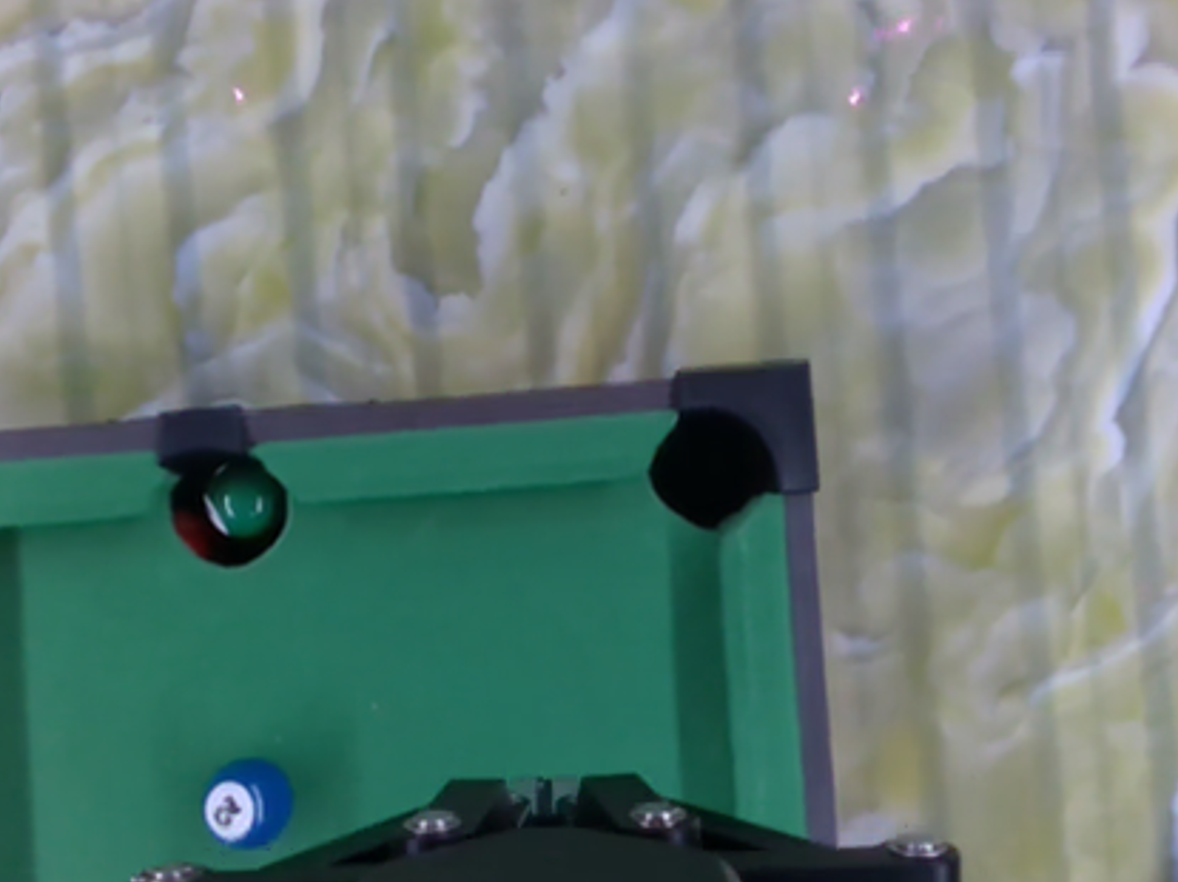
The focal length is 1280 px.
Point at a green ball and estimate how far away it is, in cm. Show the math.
Location: (243, 499)
Endpoints: (206, 503), (283, 503)
Apparent span = 283 - 206 = 77 px
Real span: about 2.3 cm
Depth = focal length * real span / apparent span = 1280 * 2.3 / 77 = 38.2 cm
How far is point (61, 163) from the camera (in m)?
0.433
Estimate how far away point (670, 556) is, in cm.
37.9
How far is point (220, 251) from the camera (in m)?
0.433
